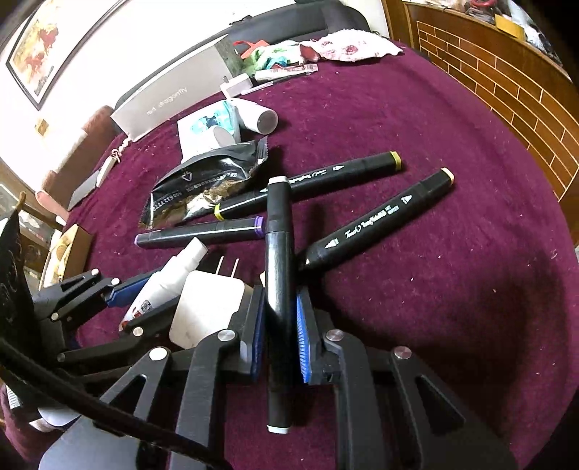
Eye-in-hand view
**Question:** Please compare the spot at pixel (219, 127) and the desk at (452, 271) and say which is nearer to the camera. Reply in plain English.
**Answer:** Comparing the spot at pixel (219, 127) with the desk at (452, 271), the nearer to the camera is the desk at (452, 271).

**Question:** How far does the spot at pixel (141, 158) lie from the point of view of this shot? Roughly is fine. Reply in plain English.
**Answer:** Measured from the camera, the spot at pixel (141, 158) is 339 millimetres away.

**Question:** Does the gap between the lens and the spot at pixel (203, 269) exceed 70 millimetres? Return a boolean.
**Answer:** True

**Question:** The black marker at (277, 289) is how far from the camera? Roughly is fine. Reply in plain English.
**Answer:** Looking through the camera, the black marker at (277, 289) is about 109 millimetres away.

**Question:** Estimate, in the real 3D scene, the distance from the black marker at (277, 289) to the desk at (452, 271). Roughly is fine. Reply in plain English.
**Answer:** distance from the black marker at (277, 289) to the desk at (452, 271) is roughly 102 millimetres

